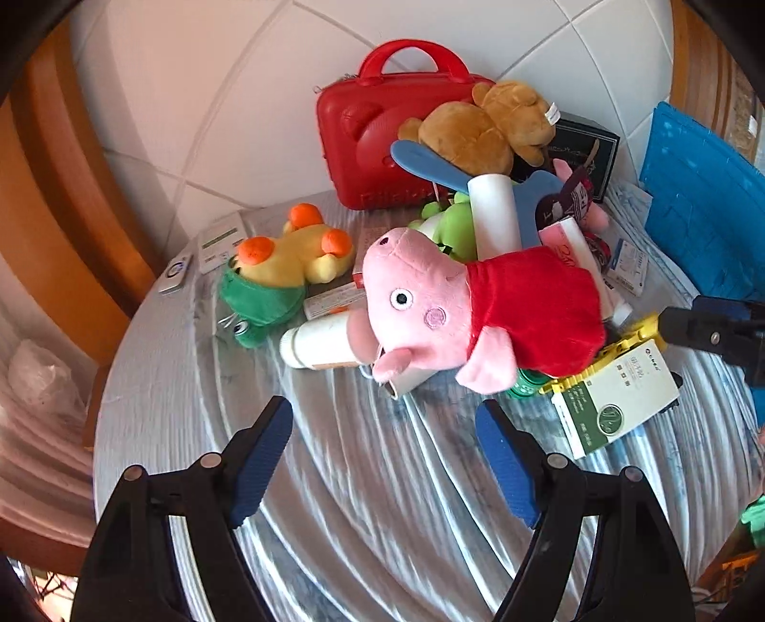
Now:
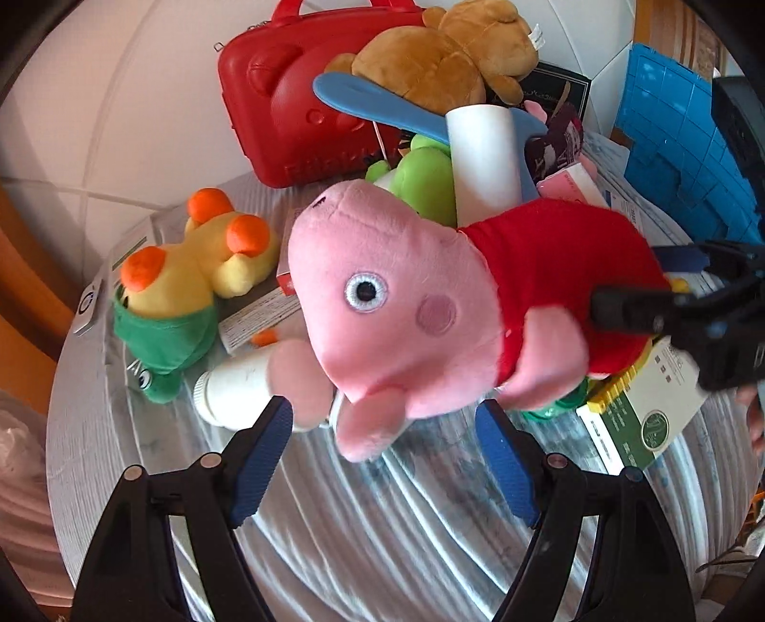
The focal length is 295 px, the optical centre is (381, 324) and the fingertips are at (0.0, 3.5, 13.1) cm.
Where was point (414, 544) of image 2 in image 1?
[415, 469]
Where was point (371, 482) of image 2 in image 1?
[393, 418]
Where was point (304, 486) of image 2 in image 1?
[346, 414]
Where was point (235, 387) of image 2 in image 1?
[320, 335]
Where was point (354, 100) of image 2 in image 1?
[416, 163]
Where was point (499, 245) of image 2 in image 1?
[482, 282]
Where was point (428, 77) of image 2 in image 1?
[469, 147]
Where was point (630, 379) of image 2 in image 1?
[589, 373]
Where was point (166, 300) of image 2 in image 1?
[272, 274]
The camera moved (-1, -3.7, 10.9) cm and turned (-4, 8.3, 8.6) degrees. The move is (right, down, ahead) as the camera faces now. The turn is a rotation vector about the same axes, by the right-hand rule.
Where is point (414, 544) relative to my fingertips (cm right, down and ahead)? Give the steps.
Same point in image 1: (415, 469)
Lens distortion: too large to triangulate
Depth ≈ 16.3 cm
Right of the camera ≈ 2.3 cm
Down from the camera ≈ 15.4 cm
Offset = (right, down, depth) - fingertips = (2.3, 15.4, 16.3) - (0.0, 3.5, 13.1) = (2.3, 11.9, 3.2) cm
Between the fingers? no
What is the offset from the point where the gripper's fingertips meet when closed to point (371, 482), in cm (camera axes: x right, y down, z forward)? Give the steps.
Same point in image 1: (393, 418)
Lens distortion: too large to triangulate
Depth ≈ 18.6 cm
Right of the camera ≈ -0.7 cm
Down from the camera ≈ 11.1 cm
Offset = (right, down, depth) - fingertips = (-0.7, 11.1, 18.6) - (0.0, 3.5, 13.1) = (-0.7, 7.6, 5.5) cm
Between the fingers? no
